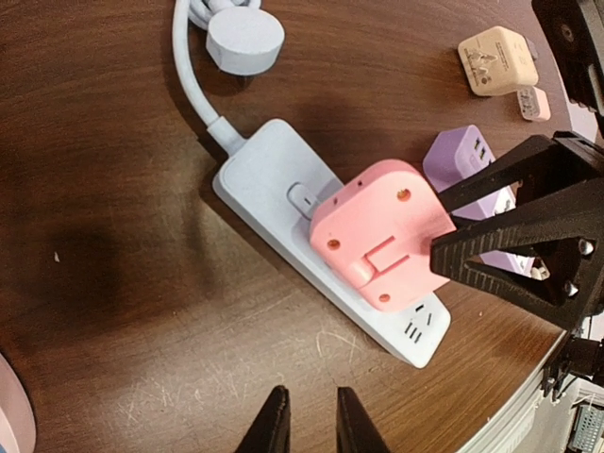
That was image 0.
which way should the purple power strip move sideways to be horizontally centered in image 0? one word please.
left
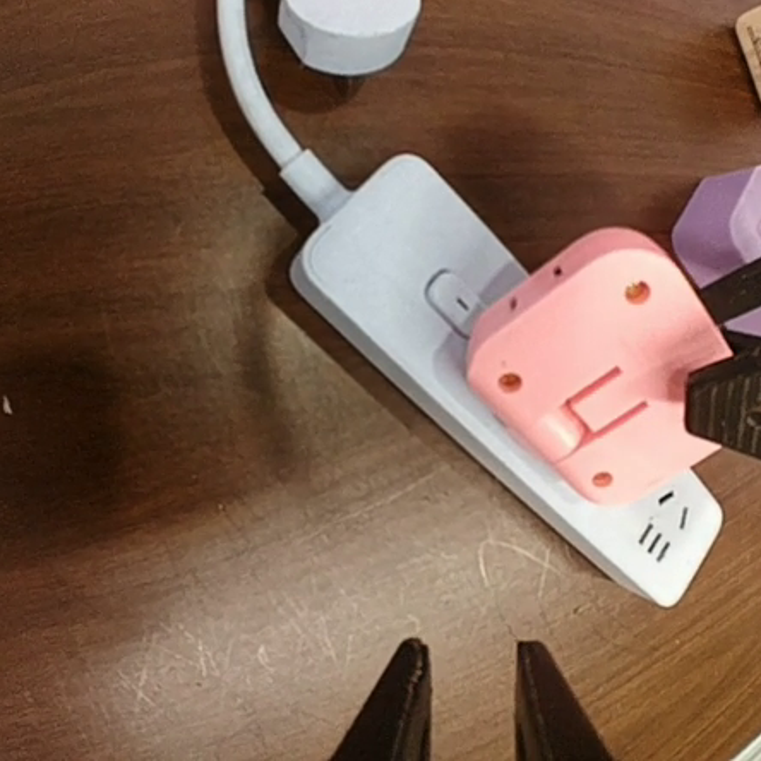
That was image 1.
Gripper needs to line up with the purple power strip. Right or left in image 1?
right
